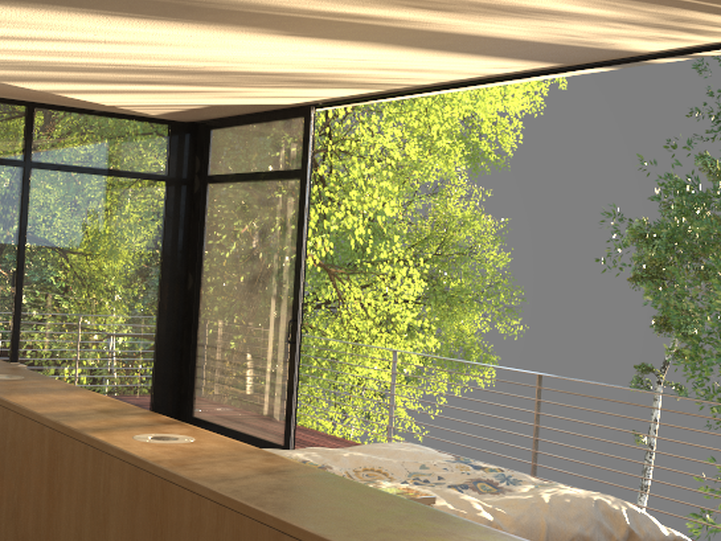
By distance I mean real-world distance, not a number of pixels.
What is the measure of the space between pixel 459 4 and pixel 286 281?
5151mm

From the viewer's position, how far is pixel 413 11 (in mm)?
3344

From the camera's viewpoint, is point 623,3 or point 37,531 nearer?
point 37,531

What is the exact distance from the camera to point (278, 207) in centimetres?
844

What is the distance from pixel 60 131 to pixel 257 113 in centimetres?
158

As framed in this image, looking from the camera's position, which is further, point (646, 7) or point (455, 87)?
point (455, 87)

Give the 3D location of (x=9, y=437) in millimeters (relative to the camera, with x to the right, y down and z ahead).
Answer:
(-938, 446, 3174)

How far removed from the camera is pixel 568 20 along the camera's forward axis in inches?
151

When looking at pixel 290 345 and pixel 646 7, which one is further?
pixel 290 345

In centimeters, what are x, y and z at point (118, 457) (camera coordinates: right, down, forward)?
(-52, 40, 254)

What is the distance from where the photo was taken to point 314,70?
17.2 feet

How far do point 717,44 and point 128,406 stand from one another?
323cm

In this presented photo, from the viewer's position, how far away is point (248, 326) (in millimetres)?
8732

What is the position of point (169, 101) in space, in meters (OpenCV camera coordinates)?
(-1.10, -0.98, 6.79)

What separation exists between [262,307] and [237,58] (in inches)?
167

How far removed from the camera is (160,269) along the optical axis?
31.4ft

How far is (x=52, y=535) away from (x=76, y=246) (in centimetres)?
655

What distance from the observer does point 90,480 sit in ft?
8.74

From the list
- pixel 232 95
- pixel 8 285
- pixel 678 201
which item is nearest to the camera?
pixel 232 95

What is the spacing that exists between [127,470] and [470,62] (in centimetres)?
331

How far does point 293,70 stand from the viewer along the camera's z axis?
5170 mm

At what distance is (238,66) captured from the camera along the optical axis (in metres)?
4.81

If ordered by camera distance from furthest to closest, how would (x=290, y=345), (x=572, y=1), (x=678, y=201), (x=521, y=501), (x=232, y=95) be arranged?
1. (x=678, y=201)
2. (x=290, y=345)
3. (x=232, y=95)
4. (x=521, y=501)
5. (x=572, y=1)
